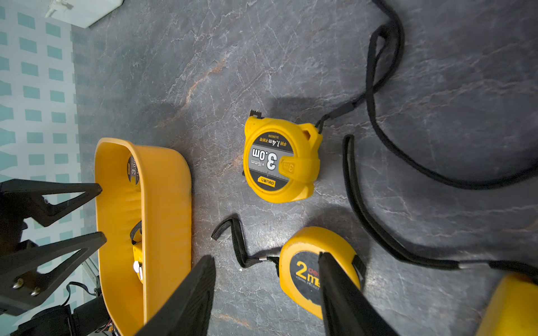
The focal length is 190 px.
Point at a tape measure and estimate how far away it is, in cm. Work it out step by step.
Location: (281, 159)
Opposite edges: (269, 201), (288, 121)
Apparent span = sqrt((288 - 269)^2 + (201 - 121)^2) = 82 px
True span: about 5.6 cm
Depth = focal length * true span / apparent span = 190 * 5.6 / 82 = 13.0 cm
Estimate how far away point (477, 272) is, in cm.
10.3
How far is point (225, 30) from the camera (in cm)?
19.9
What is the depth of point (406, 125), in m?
0.116
